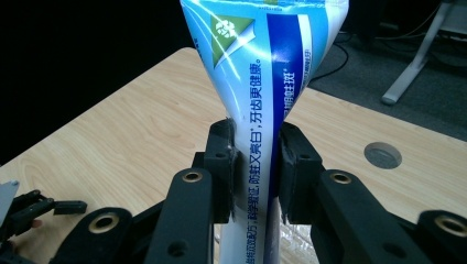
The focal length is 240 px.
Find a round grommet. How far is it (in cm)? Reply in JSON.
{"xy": [383, 154], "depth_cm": 35.6}
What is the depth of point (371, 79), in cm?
141.0
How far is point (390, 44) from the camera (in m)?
1.612
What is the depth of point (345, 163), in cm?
35.4
